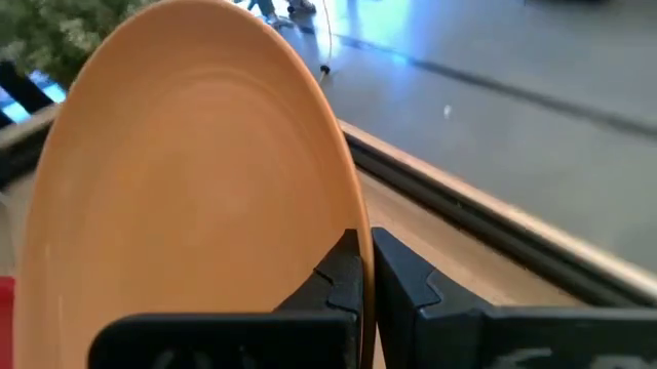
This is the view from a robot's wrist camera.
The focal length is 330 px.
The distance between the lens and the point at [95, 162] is 0.173 meters.
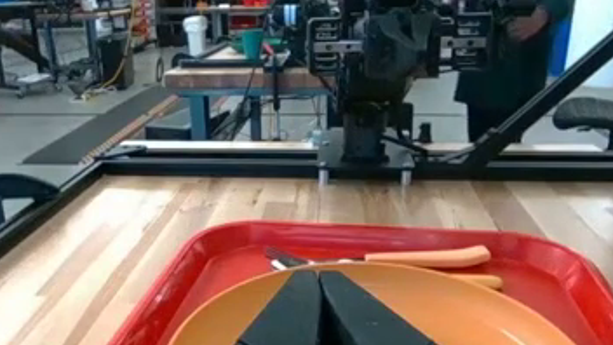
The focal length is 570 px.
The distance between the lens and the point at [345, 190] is 0.720 meters.
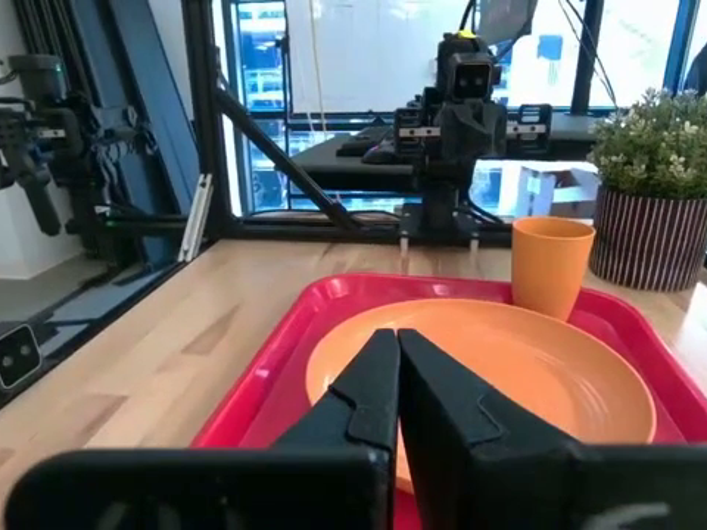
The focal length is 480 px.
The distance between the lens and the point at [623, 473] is 0.035 meters.
